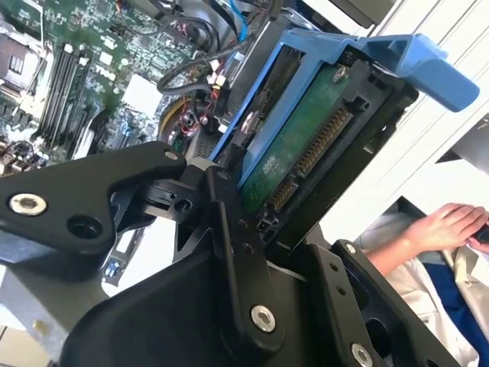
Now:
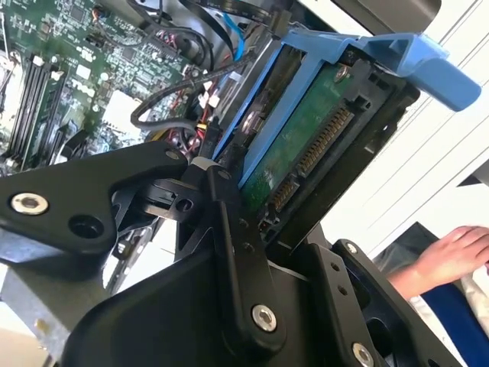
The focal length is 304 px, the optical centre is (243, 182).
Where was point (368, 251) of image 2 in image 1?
[360, 224]
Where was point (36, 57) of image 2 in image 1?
[67, 45]
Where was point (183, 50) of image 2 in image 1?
[193, 38]
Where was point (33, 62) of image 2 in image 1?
[64, 49]
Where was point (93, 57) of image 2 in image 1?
[115, 45]
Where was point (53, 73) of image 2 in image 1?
[81, 59]
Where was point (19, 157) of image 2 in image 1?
[48, 136]
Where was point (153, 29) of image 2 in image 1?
[168, 19]
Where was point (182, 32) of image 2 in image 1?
[192, 21]
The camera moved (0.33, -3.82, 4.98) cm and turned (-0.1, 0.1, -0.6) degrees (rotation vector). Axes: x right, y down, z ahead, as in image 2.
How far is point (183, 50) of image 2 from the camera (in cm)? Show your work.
Same point in image 1: (193, 38)
Lens distortion: small
With the camera's turn undone = (193, 38) rotated by (0.1, -0.1, 0.6) degrees = (194, 37)
Disparity in y = 37 - 50 = -13 px
Pixels from centre = 37 - 182 = -145 px
Depth = (focal length * move down - pixels from centre * move ahead) / disparity = (304 * (-3.82) - (-145) * 4.98) / (-13) = (-1161.28 - (-722.1)) / (-13) = -439.18 / (-13) = 33.8 cm
